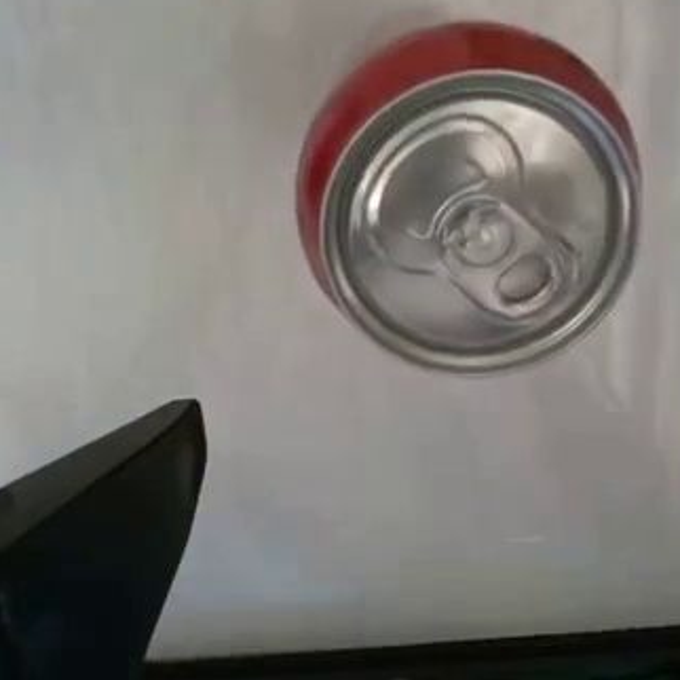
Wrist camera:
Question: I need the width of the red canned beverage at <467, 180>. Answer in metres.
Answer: Roughly 0.058 metres

